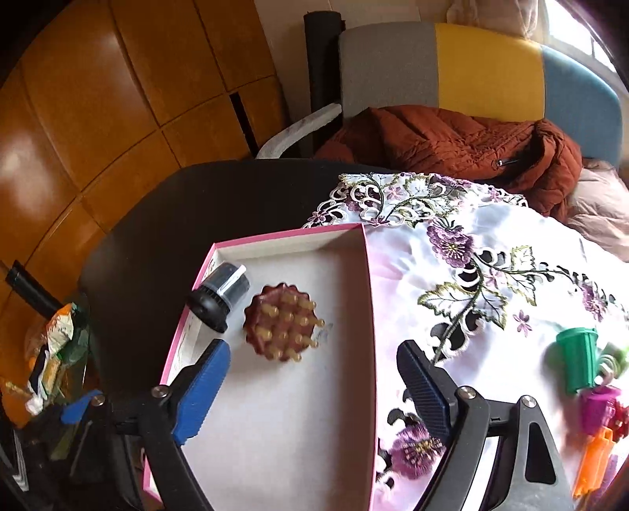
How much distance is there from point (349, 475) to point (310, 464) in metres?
0.031

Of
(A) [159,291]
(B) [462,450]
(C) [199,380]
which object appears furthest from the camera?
(A) [159,291]

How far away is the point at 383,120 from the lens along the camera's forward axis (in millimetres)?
557

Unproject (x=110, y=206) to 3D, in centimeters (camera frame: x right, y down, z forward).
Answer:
(-71.2, -24.1, 60.0)

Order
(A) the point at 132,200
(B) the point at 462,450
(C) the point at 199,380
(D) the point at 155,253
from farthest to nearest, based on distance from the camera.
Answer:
1. (A) the point at 132,200
2. (D) the point at 155,253
3. (C) the point at 199,380
4. (B) the point at 462,450

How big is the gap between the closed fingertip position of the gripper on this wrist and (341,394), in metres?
0.076

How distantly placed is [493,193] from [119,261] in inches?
28.59

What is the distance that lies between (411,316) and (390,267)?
58 mm

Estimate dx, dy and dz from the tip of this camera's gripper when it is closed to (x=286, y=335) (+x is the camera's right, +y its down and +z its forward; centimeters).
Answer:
(-2.0, 0.8, 4.5)

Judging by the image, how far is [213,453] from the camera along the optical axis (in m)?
0.155

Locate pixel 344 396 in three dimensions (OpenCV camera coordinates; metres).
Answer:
(0.025, 0.095, 0.172)

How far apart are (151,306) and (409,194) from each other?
0.398 m

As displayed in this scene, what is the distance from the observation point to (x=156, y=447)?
0.043m

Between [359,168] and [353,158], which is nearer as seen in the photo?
[359,168]

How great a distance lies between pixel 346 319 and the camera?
21.4cm

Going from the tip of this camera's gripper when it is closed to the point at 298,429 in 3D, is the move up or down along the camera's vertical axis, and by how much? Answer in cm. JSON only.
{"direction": "down", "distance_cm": 8.5}

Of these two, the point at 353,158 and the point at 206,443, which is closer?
the point at 206,443

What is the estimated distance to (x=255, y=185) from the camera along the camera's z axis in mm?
430

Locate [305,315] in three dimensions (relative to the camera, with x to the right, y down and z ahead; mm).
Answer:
(-6, 31, 185)

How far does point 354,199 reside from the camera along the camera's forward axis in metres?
0.314

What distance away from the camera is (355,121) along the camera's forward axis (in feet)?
2.206

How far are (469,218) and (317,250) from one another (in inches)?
8.12

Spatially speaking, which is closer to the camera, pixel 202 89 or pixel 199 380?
pixel 199 380

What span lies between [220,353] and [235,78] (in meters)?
1.250

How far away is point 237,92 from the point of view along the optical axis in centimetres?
86.7

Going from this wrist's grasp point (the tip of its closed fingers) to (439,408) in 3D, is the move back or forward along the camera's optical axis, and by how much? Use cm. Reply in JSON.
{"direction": "back", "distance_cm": 6.5}

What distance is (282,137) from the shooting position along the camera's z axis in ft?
2.055
